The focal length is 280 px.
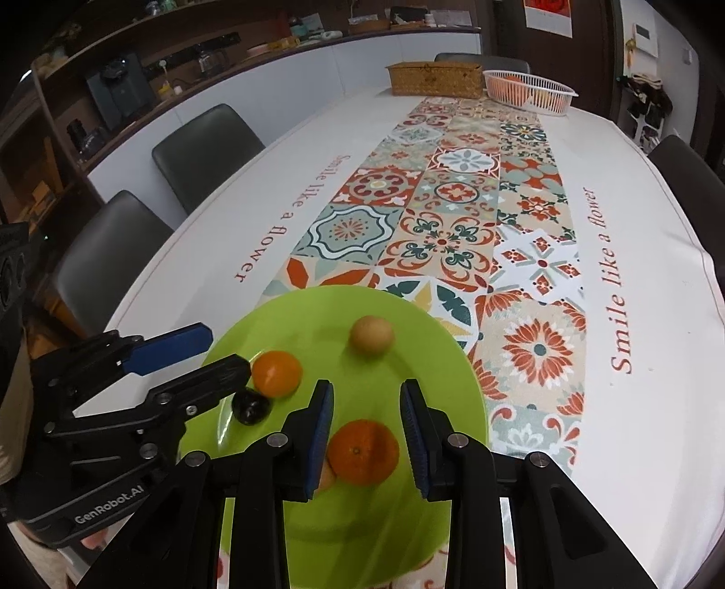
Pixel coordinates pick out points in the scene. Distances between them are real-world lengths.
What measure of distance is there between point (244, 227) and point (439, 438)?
359mm

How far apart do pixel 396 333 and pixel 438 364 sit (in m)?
0.036

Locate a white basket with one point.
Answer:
[530, 92]

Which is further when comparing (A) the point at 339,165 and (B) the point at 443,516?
(A) the point at 339,165

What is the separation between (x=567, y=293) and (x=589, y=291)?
0.087 feet

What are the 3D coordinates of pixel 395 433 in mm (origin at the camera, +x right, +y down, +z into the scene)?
(18, 75, 162)

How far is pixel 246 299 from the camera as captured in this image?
0.262 metres

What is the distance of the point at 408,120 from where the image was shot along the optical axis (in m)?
0.467

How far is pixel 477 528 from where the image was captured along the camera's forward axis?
0.144 ft

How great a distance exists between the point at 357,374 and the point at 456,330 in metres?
0.079

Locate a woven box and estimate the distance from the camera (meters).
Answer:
(434, 80), 0.532 meters

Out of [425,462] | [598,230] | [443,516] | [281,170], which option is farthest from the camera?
[281,170]

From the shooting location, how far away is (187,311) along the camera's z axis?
0.903ft

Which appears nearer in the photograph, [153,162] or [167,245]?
[167,245]

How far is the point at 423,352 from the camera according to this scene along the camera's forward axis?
0.177 metres

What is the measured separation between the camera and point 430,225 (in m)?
0.268

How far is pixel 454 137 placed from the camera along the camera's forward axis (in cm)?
38.3

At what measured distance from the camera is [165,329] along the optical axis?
0.268 meters

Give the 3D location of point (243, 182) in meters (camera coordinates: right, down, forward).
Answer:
(-0.227, -0.238, 0.438)

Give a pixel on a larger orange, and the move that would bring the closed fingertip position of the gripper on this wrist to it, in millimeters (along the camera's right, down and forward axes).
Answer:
[363, 451], offset (-3, 35, 2)
